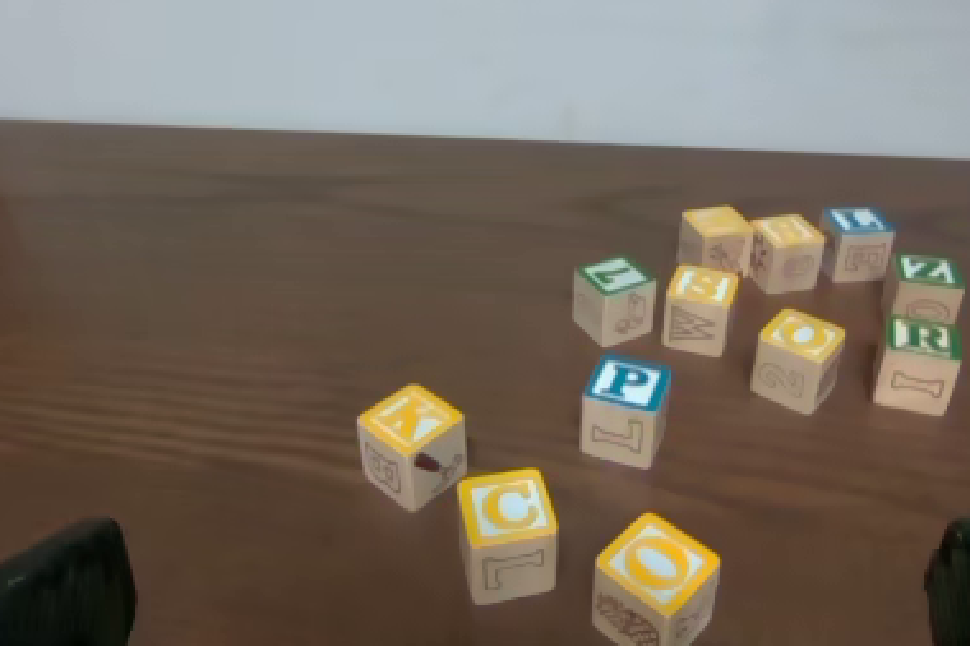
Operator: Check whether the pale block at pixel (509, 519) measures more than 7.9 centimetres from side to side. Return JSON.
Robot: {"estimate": false}
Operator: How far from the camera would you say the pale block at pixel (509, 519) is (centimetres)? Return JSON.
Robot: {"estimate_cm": 27.4}
